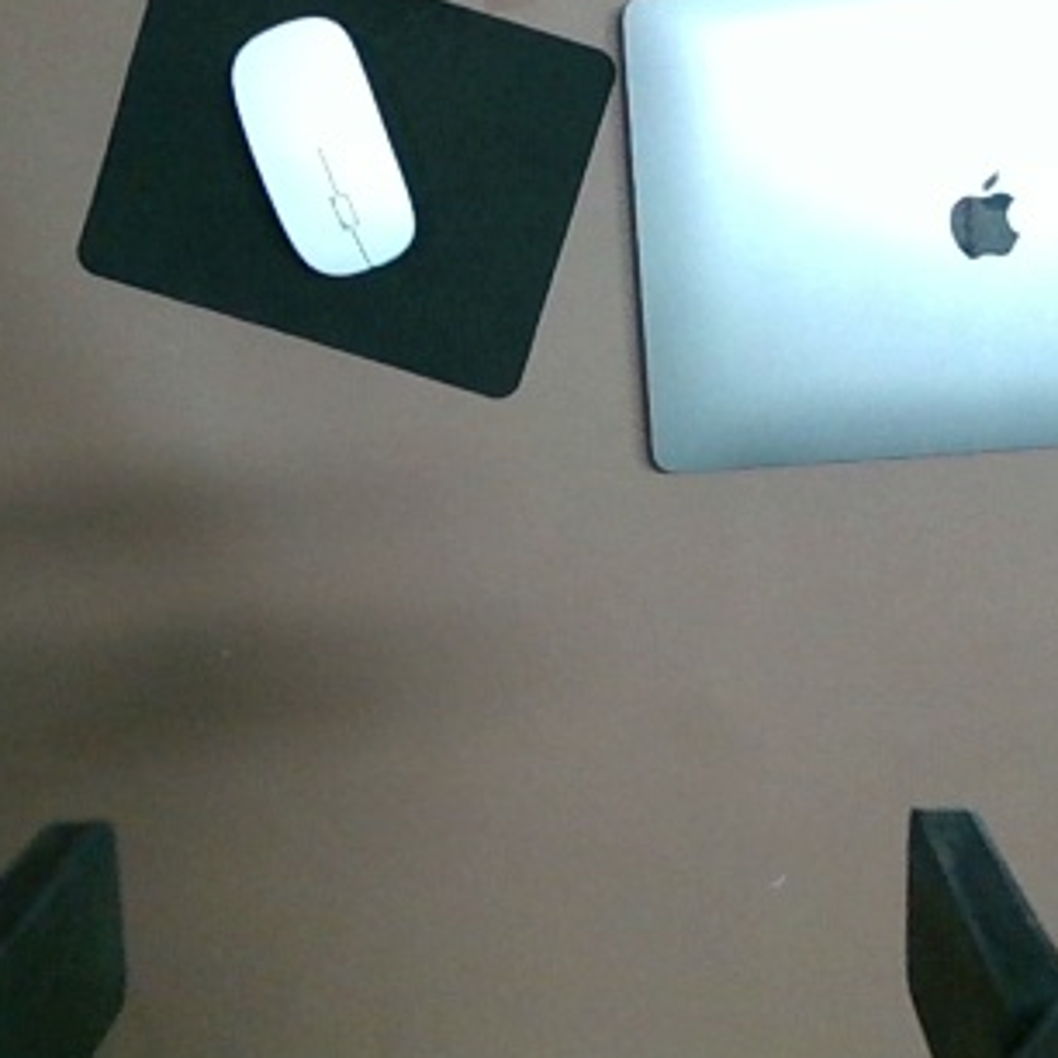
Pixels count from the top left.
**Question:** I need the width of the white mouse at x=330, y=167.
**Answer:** 0.06 metres

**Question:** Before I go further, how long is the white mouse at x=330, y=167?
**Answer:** 0.11 metres

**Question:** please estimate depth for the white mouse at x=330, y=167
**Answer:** 0.58 metres

